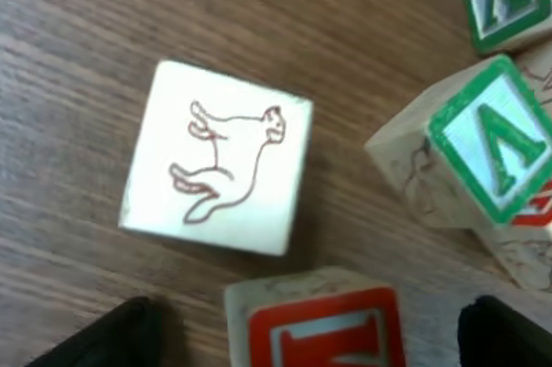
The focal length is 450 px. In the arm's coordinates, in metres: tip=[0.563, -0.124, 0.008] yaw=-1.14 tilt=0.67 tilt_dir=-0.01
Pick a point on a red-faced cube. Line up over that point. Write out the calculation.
Red-faced cube: pixel (312, 321)
Spot straight below the gripper: (312, 320)
Offset right in the picture ≈ -0.004 m
Offset up in the picture ≈ 0.003 m
Picture right, in the arm's axes = (cos(yaw), sin(yaw)) = (cos(-1.14), sin(-1.14)) = (0.418, -0.909)
Picture up, in the arm's axes = (-sin(yaw), cos(yaw)) = (0.909, 0.418)
Move = offset right × picture right + offset up × picture up = -0.004 × (0.418, -0.909) + 0.003 × (0.909, 0.418) = (0.001, 0.005) m
Target = tip + move = (0.563, -0.124) + (0.001, 0.005) = (0.564, -0.119) m
Distance to move = √(0.001² + 0.005²) = 0.005 m
Already lined up (within 0.02 m)? 0.005 < 0.02, so yes
